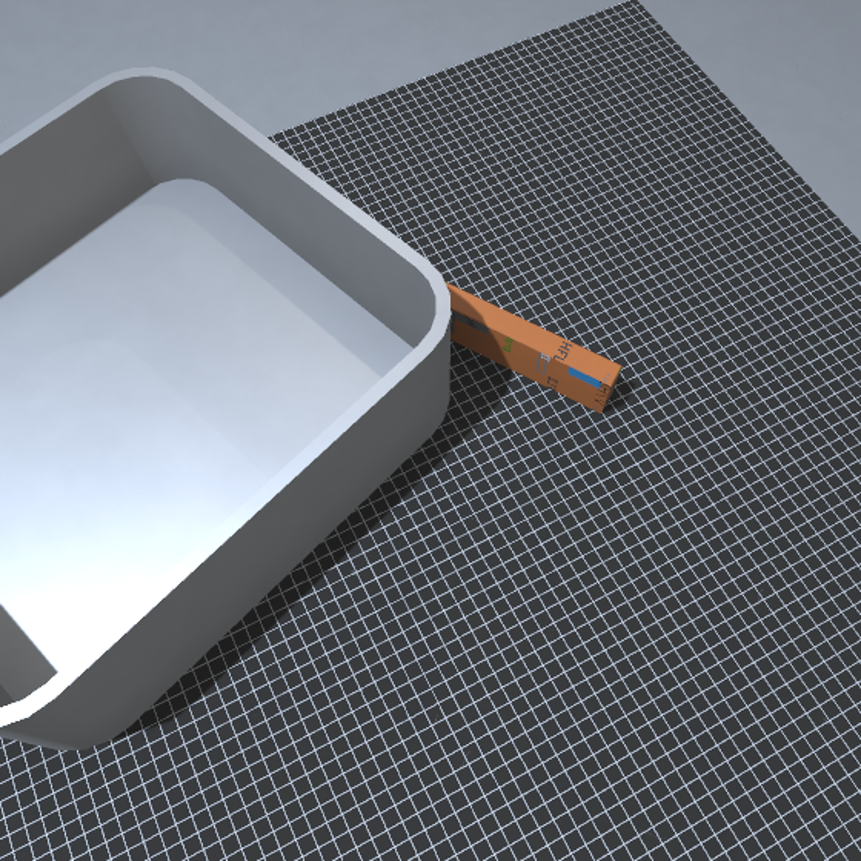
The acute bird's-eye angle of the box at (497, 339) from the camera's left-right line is 30°.
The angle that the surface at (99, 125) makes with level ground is 90°.
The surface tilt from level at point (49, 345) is 0°.
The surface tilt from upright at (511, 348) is 1°.
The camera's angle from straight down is 26°.
